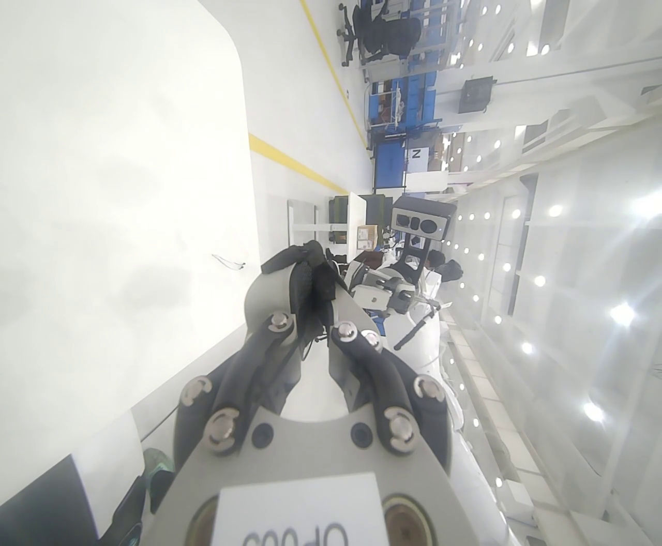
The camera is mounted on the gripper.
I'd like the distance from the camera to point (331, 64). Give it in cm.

roughly 306.9 centimeters

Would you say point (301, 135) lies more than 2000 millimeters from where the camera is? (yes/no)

yes

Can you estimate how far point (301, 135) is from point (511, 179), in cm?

roughly 554.4 centimeters

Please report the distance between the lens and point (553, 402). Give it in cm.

roughly 392.1 centimeters

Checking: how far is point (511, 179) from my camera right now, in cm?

roughly 532.2 centimeters

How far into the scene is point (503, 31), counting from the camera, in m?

roughly 4.395 meters

